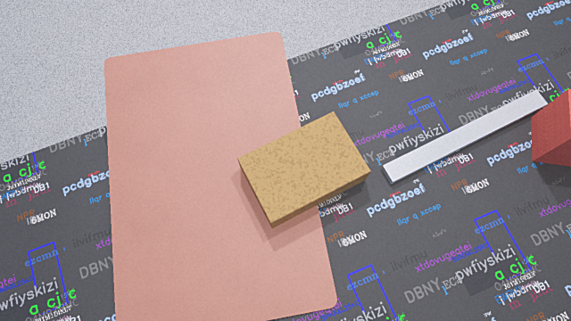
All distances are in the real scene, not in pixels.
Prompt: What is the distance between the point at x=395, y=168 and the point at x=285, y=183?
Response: 150mm

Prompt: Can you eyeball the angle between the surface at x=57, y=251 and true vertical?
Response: 90°

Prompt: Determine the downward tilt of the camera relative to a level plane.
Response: 71°

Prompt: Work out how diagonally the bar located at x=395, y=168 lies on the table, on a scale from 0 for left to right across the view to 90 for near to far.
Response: 27°

